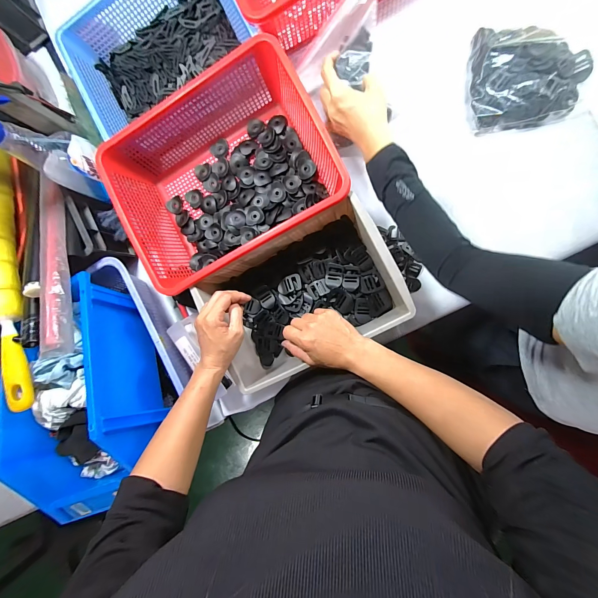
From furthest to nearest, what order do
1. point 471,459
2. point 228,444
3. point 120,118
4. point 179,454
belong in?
1. point 228,444
2. point 120,118
3. point 179,454
4. point 471,459

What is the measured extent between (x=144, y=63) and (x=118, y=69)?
55 mm

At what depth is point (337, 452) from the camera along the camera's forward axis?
0.941ft

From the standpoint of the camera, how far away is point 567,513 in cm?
22.1

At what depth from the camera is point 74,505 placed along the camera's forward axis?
469 millimetres

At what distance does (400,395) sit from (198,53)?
2.194ft

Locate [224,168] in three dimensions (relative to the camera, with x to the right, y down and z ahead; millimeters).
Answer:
(-141, -247, 558)

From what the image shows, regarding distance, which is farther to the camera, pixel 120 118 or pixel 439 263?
pixel 120 118

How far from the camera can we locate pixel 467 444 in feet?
0.98

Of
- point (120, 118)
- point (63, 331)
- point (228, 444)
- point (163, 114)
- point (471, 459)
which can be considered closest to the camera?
point (471, 459)

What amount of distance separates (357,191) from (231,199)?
23.2cm

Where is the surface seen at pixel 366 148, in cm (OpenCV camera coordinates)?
(9.5, -21.0, 41.0)

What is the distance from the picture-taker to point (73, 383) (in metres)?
0.48

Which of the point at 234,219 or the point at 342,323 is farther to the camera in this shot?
the point at 234,219

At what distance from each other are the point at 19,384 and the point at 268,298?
391mm

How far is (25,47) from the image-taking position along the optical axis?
64.0 centimetres

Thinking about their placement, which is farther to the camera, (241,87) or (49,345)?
(241,87)

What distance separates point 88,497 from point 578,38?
1.05 metres

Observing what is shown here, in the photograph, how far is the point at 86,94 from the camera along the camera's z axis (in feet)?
1.71

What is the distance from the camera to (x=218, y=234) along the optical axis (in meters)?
0.55

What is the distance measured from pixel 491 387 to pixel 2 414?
85.3 centimetres

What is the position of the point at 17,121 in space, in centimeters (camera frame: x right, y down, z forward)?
(-44.3, -28.0, 46.4)

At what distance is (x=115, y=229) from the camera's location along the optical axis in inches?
22.20
